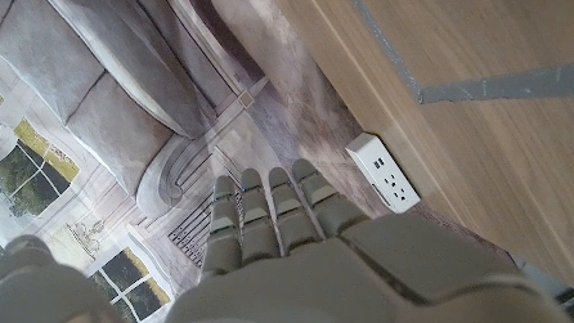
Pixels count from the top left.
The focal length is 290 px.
1. Please report the distance between the lens and point (x=135, y=99).
20.6 inches
2. What depth does the camera see point (x=357, y=64) at?
16.4 inches
3. Point (x=564, y=220): less than 26 inches from camera? Return a boolean.
true
4. Estimate depth: point (x=116, y=216).
23.1 inches
5. At what distance from the camera does point (x=403, y=183) appear?
21.7 inches
6. How far apart are point (x=564, y=220) and point (x=357, y=64) in real space, point to point?
9.8 inches
7. Compute the depth of point (x=169, y=224) in camera coordinates.
22.7 inches
8. How far away does point (x=563, y=201) sit from the point where this was shot?
10.0 inches
